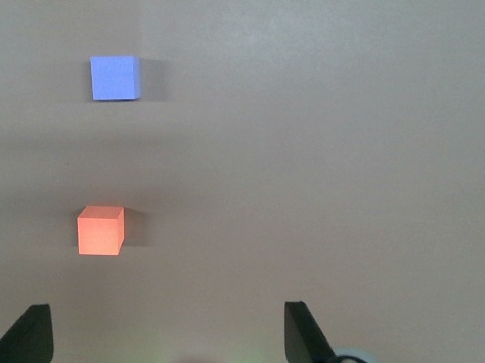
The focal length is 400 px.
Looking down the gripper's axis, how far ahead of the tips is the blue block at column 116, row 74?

41.1 cm

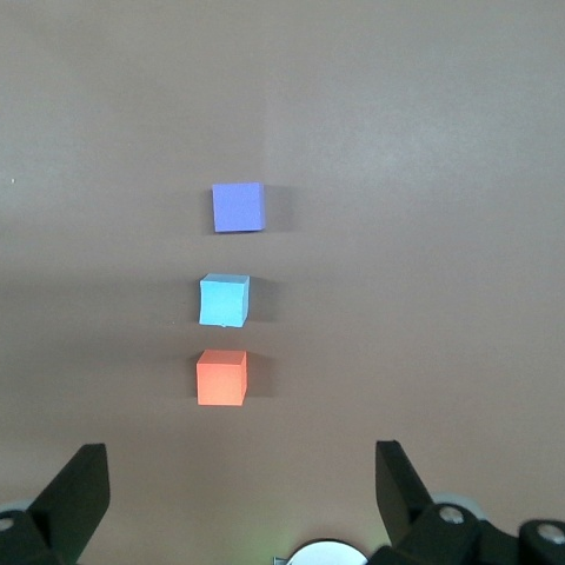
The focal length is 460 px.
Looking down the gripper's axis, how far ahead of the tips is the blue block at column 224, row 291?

43.9 cm

